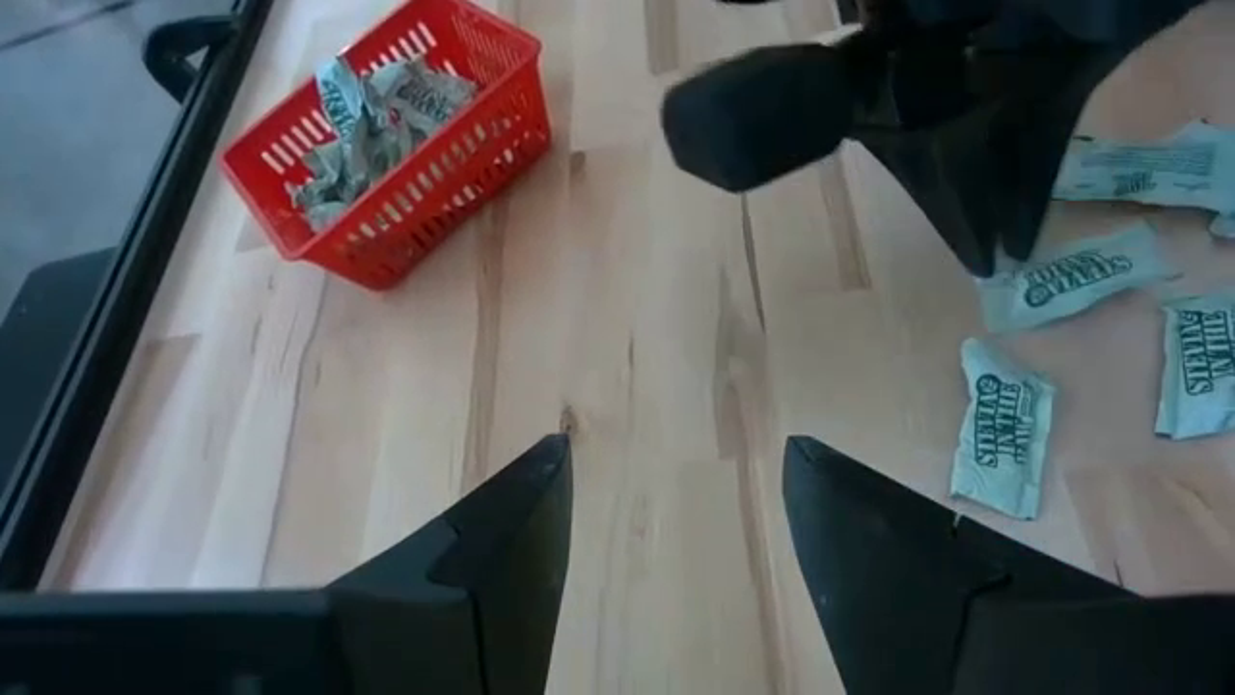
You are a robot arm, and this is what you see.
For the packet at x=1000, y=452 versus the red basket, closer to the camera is the packet.
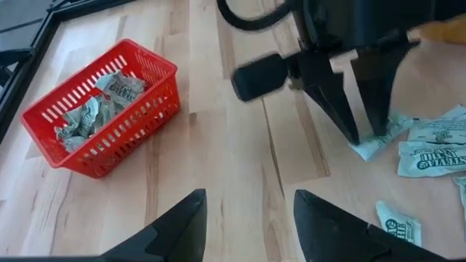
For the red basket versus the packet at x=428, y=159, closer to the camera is the packet.
